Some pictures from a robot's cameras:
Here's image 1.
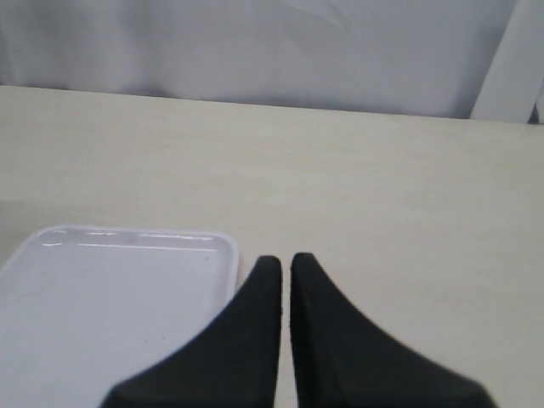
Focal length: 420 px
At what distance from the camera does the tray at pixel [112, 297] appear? 35.7 cm
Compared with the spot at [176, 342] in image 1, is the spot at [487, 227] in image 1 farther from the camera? yes
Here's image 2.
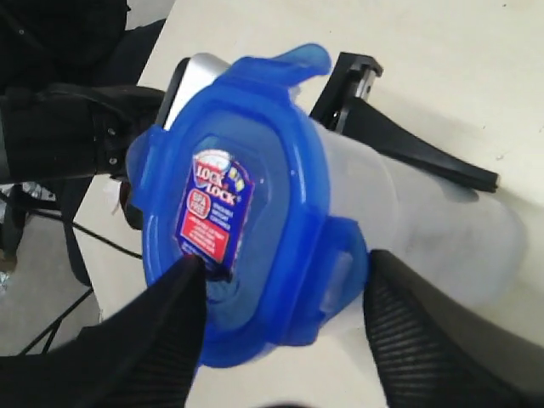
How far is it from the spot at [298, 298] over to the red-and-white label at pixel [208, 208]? 3.6 cm
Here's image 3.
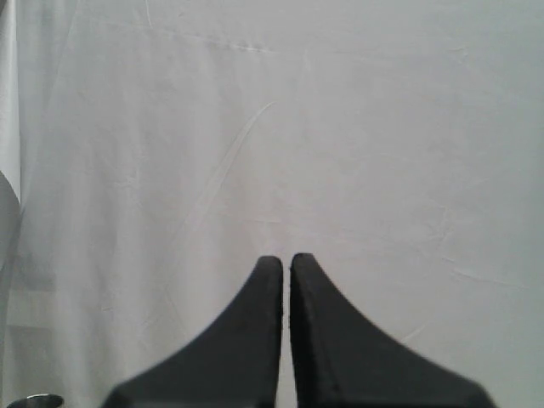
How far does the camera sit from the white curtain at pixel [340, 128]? 75.3 cm
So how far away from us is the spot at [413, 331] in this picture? 69.9 cm
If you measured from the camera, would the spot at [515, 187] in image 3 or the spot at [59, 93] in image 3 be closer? the spot at [515, 187] in image 3
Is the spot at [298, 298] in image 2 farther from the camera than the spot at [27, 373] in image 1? no
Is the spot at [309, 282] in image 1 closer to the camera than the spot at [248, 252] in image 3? yes
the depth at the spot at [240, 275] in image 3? 77.7 cm
